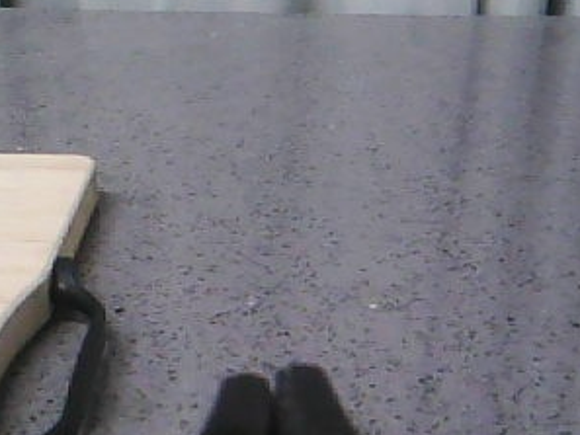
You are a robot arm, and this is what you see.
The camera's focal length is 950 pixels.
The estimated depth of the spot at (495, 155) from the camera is 17.7 inches.
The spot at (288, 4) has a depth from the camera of 27.6 inches.
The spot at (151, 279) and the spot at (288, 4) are 16.1 inches apart.
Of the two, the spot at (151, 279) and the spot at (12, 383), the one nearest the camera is the spot at (12, 383).
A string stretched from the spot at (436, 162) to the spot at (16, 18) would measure 14.1 inches.
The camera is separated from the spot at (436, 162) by 17.3 inches.
